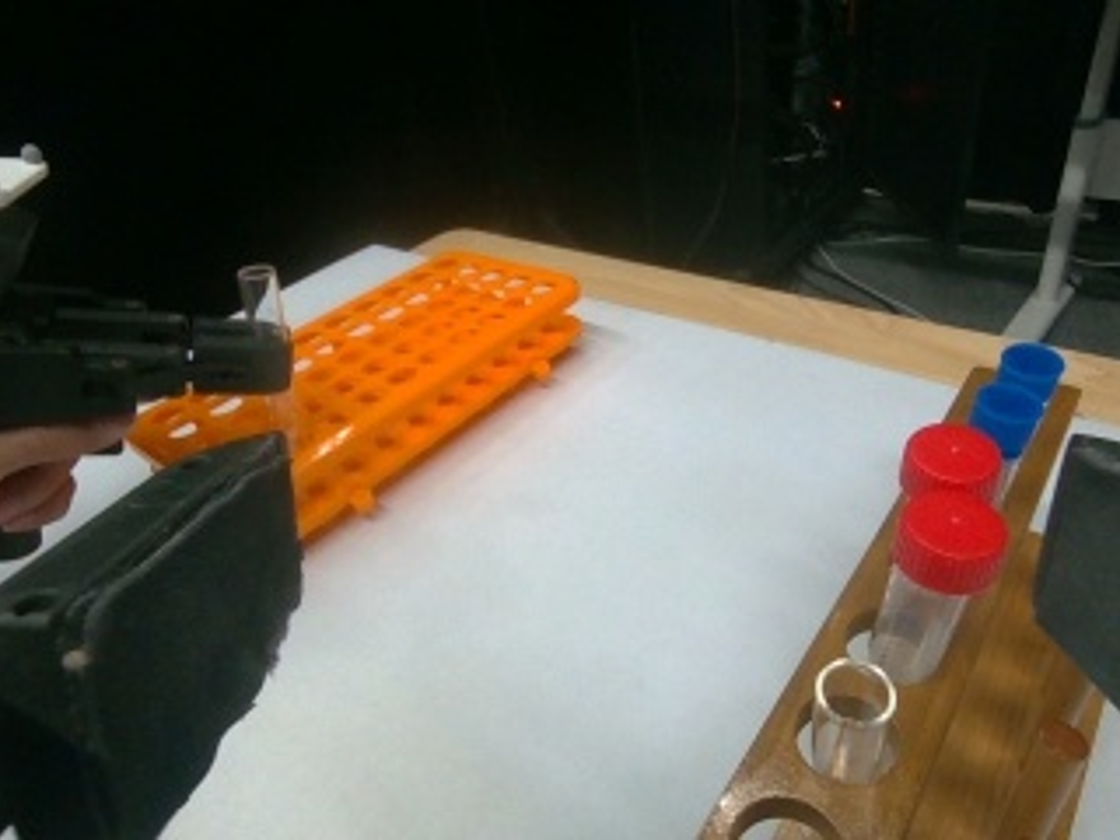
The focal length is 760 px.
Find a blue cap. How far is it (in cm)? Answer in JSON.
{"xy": [1006, 411], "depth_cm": 19.9}
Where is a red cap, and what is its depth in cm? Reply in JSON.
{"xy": [950, 526], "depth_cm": 15.4}
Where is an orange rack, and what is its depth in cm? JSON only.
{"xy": [421, 351], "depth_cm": 42.1}
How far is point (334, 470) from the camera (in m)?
0.381
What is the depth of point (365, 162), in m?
1.387
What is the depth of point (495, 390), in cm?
43.2
